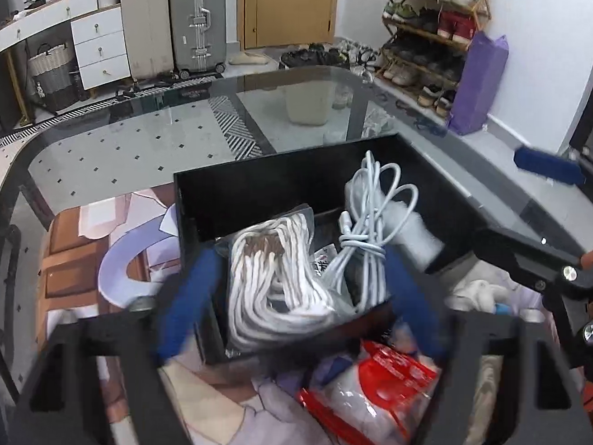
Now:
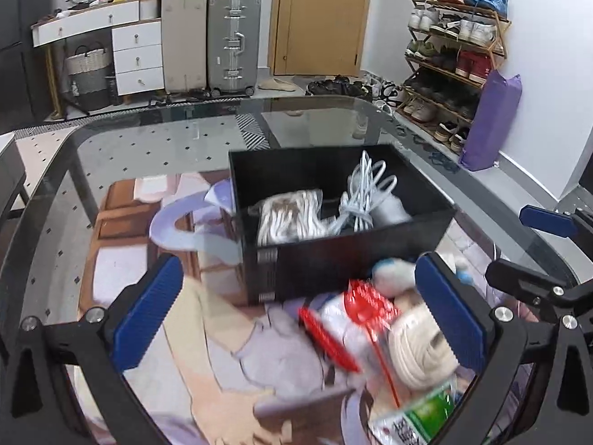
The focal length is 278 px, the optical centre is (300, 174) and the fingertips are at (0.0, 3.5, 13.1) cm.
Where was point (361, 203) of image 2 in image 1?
[371, 232]
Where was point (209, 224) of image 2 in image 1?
[167, 267]
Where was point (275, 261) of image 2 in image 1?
[257, 360]
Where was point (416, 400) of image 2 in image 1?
out of view
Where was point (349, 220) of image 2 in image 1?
[355, 254]
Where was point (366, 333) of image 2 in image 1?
[390, 415]
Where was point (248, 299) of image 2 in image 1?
[229, 381]
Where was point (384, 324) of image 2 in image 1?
[412, 400]
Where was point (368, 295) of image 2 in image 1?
[389, 362]
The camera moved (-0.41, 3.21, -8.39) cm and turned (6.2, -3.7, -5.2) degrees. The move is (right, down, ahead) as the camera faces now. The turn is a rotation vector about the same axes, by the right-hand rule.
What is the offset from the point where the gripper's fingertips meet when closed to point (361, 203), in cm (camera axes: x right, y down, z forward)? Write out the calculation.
Match in image 1: (371, 232)
Lens distortion: small
With the camera's turn undone = (371, 232) rotated by (-6.2, 3.7, 5.2) degrees = (386, 273)
Shift in y = 273 − 203 = 70 px
Pixels from centre = 273 − 174 = 99 px
Depth = (focal length × move down − pixels from centre × move ahead) / shift = (278 × 3.21 − 99 × (-8.39)) / 70 = (892.38 − (-830.61)) / 70 = 1722.99 / 70 = 24.6 cm
Right of the camera = (x − centre x) × depth / focal length = (361 − 300) × 24.6 / 278 = 5.4 cm
Down from the camera = (y − centre y) × depth / focal length = (203 − 174) × 24.6 / 278 = 2.6 cm
Offset = (right, down, depth) − fingertips = (5.4, 2.6, 24.6) − (0.0, 3.5, 13.1) = (5.4, -0.9, 11.5) cm
Is that point where the fingertips would close? no
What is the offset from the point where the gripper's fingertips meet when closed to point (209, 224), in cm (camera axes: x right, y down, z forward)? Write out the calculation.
Match in image 1: (167, 267)
Lens distortion: too large to triangulate
Depth by eye ≈ 27.1 cm
Right of the camera ≈ -9.3 cm
Down from the camera ≈ 5.1 cm
Offset = (right, down, depth) − fingertips = (-9.3, 5.1, 27.1) − (0.0, 3.5, 13.1) = (-9.3, 1.6, 14.0) cm
Is that point where the fingertips would close? no
